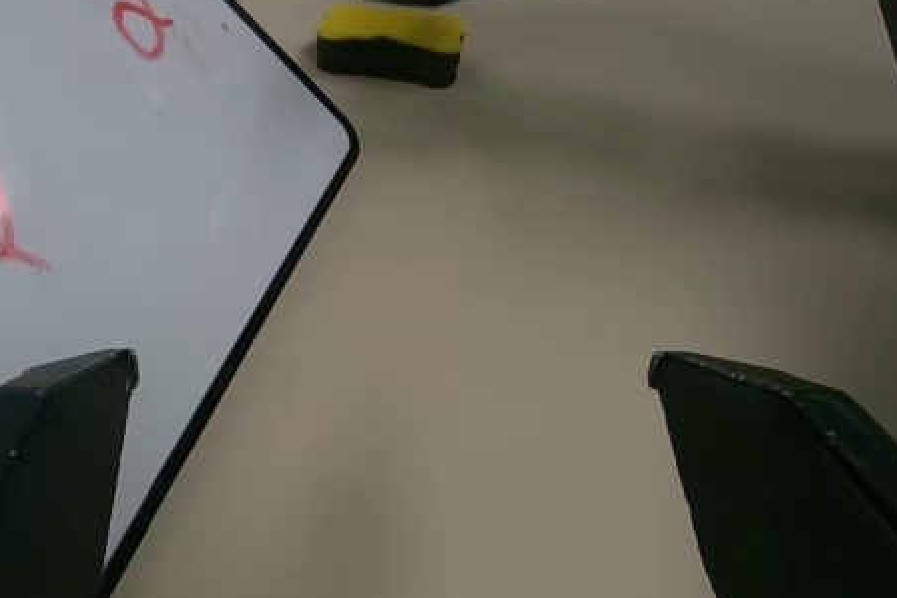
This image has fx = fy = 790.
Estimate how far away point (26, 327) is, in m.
0.190
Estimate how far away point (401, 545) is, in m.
0.211
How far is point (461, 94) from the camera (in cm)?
34.9
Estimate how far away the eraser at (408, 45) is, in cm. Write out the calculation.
Actual size ≈ 6.4 cm
Edges: (318, 33), (460, 53)
Size in pixels = sqrt((460 - 318)^2 + (53 - 33)^2) = 143 px
Distance from the camera = focal length * actual size / size in pixels = 790 * 6.4 / 143 = 35.4 cm
